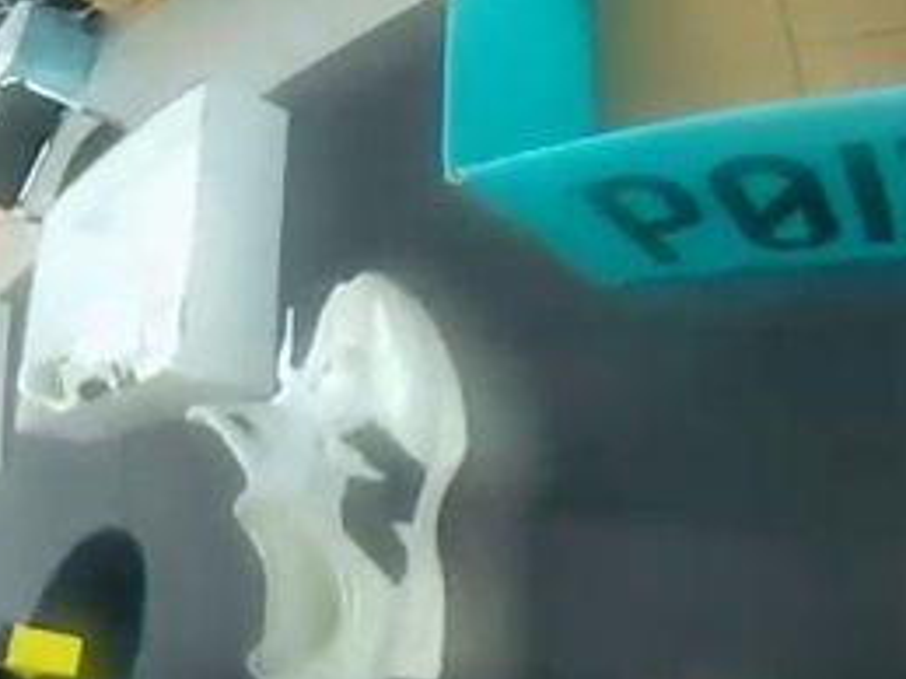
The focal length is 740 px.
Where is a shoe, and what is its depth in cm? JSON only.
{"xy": [355, 453], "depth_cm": 45.5}
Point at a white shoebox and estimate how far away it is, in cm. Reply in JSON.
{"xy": [152, 320], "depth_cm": 66.9}
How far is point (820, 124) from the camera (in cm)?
21.5
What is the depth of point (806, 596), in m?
0.33
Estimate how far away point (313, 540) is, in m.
0.43
